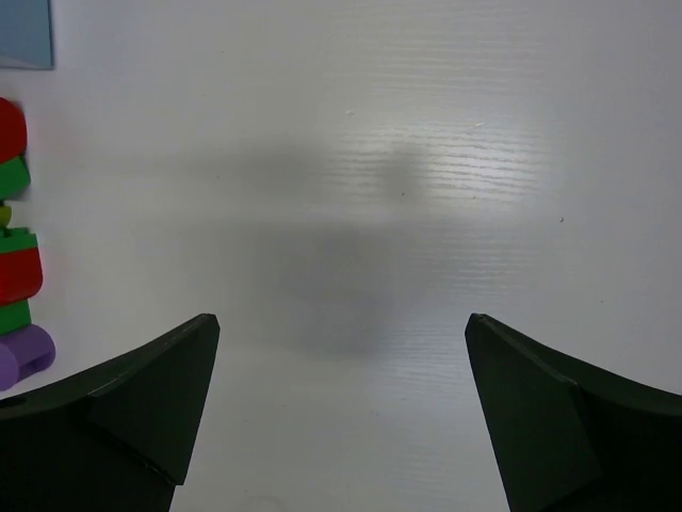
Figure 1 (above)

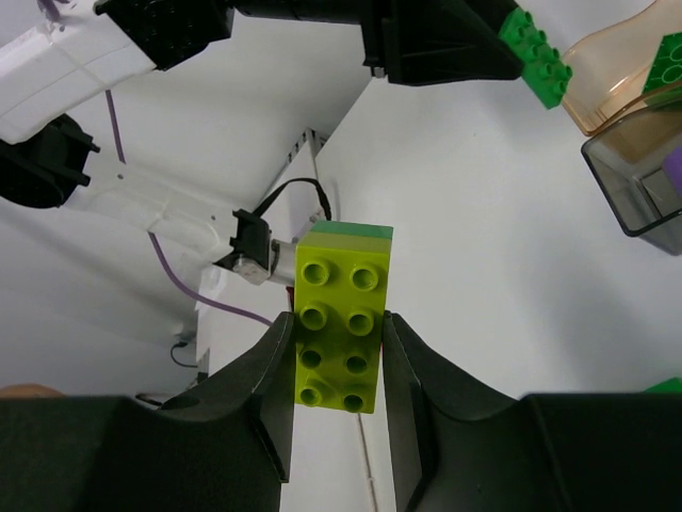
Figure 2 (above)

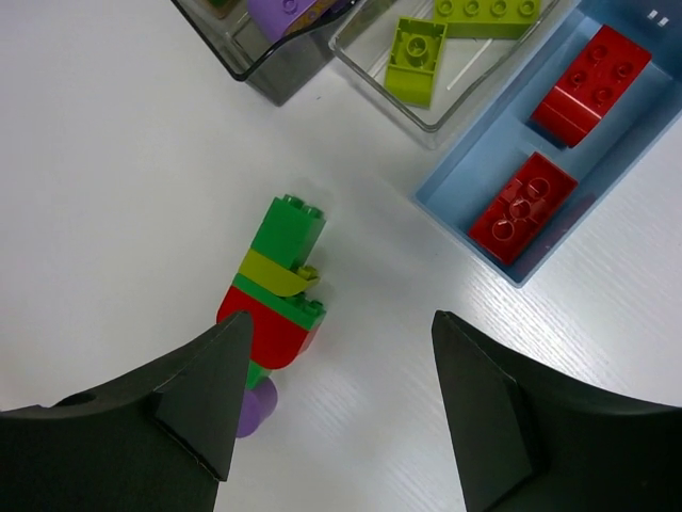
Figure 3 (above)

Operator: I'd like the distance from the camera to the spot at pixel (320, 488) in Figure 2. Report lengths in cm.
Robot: about 52.8 cm
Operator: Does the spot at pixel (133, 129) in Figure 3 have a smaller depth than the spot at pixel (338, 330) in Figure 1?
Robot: no
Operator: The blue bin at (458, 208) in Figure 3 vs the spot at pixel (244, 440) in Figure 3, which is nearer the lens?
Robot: the blue bin at (458, 208) in Figure 3
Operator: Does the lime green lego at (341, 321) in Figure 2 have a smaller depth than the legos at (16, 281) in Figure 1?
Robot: yes
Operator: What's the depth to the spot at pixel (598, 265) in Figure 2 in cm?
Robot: about 32.5 cm
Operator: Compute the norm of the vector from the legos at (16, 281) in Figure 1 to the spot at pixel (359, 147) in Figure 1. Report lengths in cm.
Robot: about 24.6 cm
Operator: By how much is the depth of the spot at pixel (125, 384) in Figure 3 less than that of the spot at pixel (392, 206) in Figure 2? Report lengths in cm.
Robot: 48.2 cm
